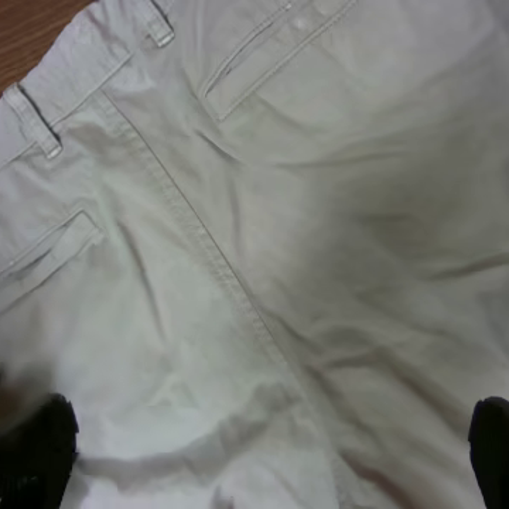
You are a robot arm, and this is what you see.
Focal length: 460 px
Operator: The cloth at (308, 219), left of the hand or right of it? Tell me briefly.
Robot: It's right for the cloth.
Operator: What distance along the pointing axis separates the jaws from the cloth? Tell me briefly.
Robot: 191 millimeters or so.
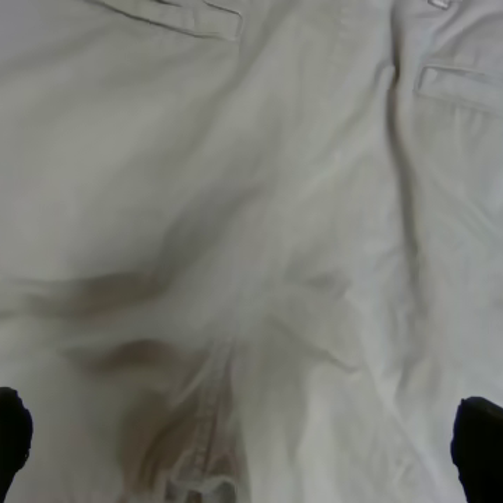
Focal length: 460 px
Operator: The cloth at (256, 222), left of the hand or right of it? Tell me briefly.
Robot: It's right for the cloth at (256, 222).
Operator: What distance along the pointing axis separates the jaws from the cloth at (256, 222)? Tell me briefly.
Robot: 194 millimeters or so.
